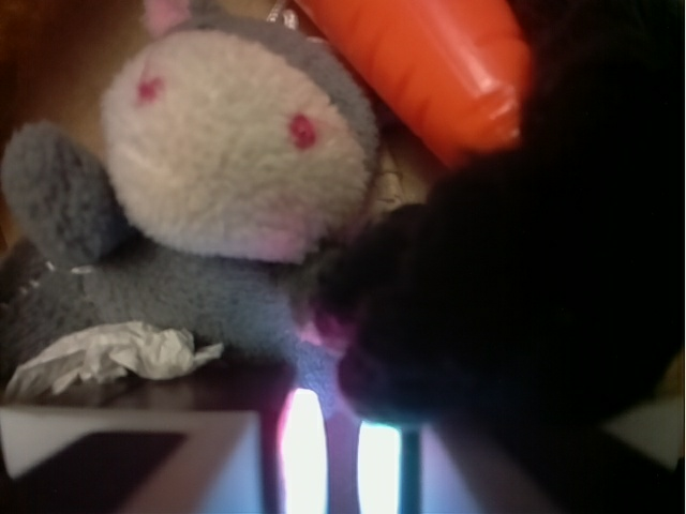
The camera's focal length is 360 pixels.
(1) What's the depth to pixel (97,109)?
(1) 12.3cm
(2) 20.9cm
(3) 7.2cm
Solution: 3
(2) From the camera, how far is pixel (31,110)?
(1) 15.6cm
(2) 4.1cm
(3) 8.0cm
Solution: 3
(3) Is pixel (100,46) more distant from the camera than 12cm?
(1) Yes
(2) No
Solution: 2
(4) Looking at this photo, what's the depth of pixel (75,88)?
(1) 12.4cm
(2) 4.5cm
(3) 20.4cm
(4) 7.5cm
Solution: 4
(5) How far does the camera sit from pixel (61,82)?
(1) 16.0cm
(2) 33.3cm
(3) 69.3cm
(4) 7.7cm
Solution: 4
